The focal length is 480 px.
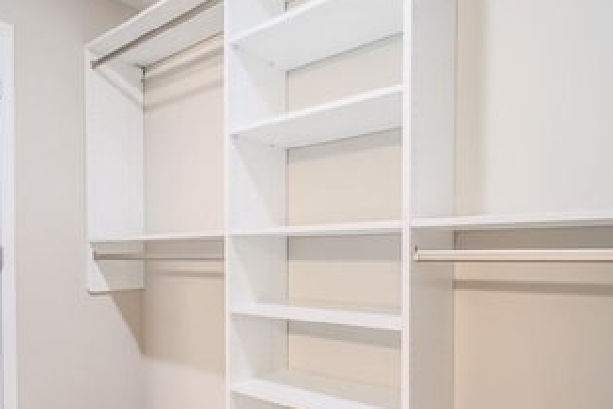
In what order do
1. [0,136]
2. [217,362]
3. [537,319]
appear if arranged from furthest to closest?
1. [217,362]
2. [0,136]
3. [537,319]

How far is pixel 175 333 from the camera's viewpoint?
8.04ft

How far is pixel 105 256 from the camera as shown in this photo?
235cm

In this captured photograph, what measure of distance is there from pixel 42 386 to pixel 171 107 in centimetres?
160

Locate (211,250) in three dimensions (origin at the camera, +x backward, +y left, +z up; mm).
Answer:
(-2384, 499, -239)

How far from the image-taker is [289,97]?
7.09 ft

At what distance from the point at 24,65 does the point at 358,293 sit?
1.83 meters

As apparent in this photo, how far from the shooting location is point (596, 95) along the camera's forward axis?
1.64 m

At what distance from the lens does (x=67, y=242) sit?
219 centimetres

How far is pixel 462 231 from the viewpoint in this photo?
1.76m

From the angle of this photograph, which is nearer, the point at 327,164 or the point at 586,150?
the point at 586,150

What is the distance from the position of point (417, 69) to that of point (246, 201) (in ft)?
2.37

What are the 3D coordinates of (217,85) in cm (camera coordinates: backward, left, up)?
(-240, 46, 57)

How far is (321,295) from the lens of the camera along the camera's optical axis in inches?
78.9

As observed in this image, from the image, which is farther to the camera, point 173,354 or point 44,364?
point 173,354

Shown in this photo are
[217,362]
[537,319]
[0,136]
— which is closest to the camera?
[537,319]

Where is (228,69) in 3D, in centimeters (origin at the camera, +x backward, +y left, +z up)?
(-184, 31, 49)

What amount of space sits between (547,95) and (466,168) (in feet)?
0.92

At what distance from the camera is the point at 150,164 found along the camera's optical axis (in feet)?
8.56

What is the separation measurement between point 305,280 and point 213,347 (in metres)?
0.66

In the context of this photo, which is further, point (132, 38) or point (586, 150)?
point (132, 38)

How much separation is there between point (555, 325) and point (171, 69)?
204cm

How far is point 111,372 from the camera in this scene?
7.70 ft
